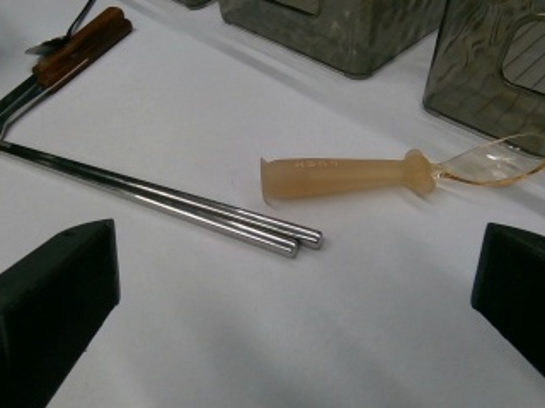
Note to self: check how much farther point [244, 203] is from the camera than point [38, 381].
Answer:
124 millimetres
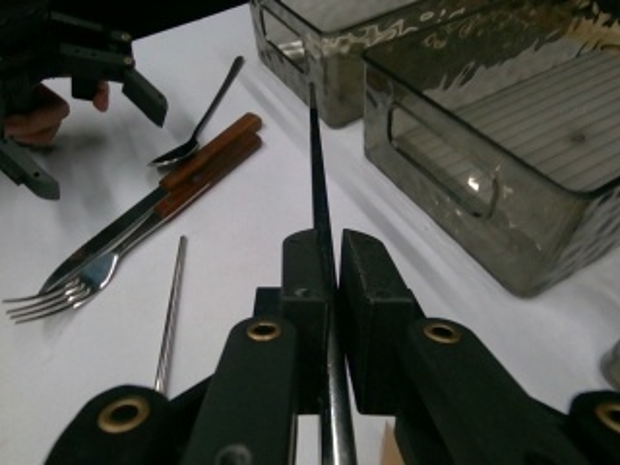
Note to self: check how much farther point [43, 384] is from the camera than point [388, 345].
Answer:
137 millimetres
